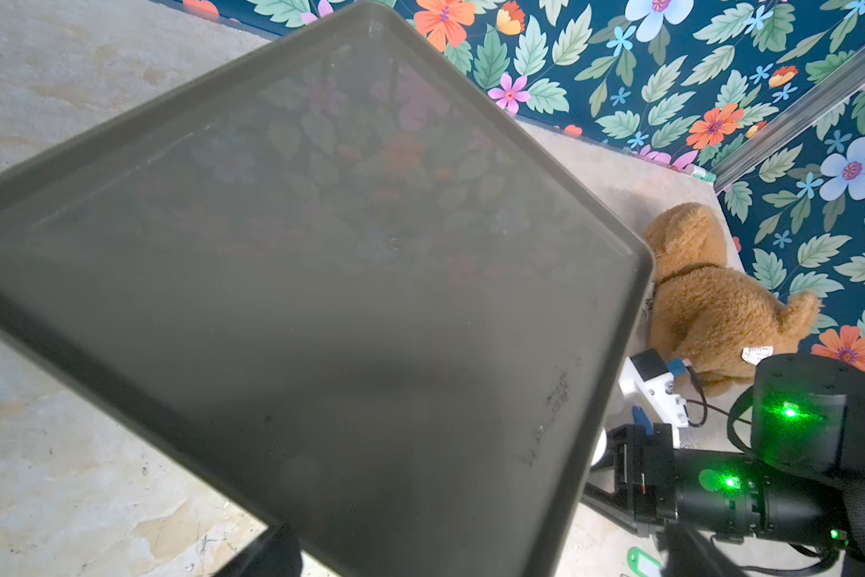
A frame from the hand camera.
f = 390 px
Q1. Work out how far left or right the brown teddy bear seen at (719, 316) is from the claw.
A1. 25.3 centimetres to the right, more or less.

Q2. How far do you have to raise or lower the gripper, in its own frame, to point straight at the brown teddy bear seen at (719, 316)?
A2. Move 9.3 centimetres down.

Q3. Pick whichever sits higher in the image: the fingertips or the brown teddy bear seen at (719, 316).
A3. The brown teddy bear seen at (719, 316) is higher in the image.

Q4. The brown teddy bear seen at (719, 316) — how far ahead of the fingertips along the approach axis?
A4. Roughly 31.6 centimetres.

